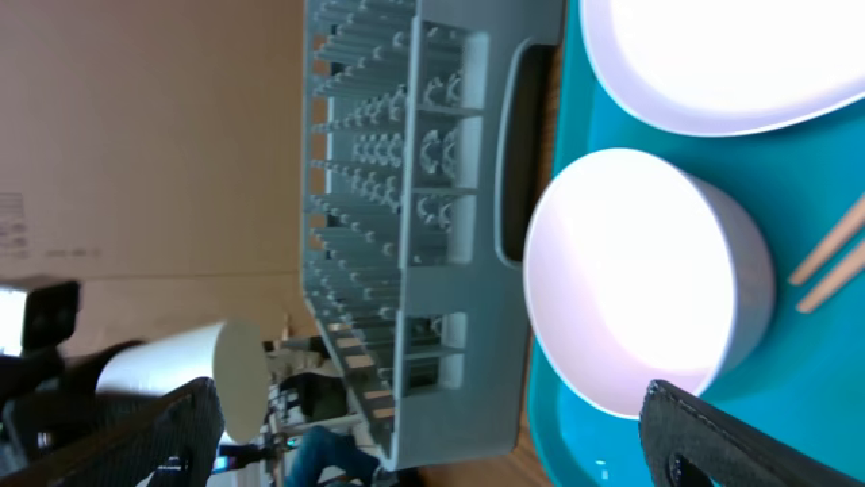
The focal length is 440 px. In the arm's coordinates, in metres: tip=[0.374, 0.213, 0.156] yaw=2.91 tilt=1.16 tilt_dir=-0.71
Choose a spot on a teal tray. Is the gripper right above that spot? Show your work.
Teal tray: pixel (791, 169)
Where the gripper would land: (813, 335)
Offset right in the image ≈ -0.007 m
Offset up in the image ≈ 0.064 m
Image right, in the arm's axes = (cos(yaw), sin(yaw)) = (cos(2.91), sin(2.91)) = (-0.973, 0.230)
Image up, in the arm's axes = (-sin(yaw), cos(yaw)) = (-0.230, -0.973)
Move = offset right × image right + offset up × image up = -0.007 × (-0.973, 0.230) + 0.064 × (-0.230, -0.973) = (-0.008, -0.064) m
Target = tip + move = (0.374, 0.213) + (-0.008, -0.064) = (0.366, 0.149) m
Distance to move = √((-0.008)² + (-0.064)²) = 0.064 m
Lined up (within 0.02 m)? 0.064 ≥ 0.02, so no
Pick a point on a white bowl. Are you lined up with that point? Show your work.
White bowl: pixel (650, 276)
Where the gripper would land: (813, 335)
Offset right in the image ≈ -0.070 m
Offset up in the image ≈ 0.017 m
Image right, in the arm's axes = (cos(yaw), sin(yaw)) = (cos(2.91), sin(2.91)) = (-0.973, 0.230)
Image up, in the arm's axes = (-sin(yaw), cos(yaw)) = (-0.230, -0.973)
Move = offset right × image right + offset up × image up = -0.070 × (-0.973, 0.230) + 0.017 × (-0.230, -0.973) = (0.064, -0.033) m
Target = tip + move = (0.374, 0.213) + (0.064, -0.033) = (0.438, 0.180) m
Distance to move = √(0.064² + (-0.033)²) = 0.072 m
Lined up (within 0.02 m)? 0.072 ≥ 0.02, so no
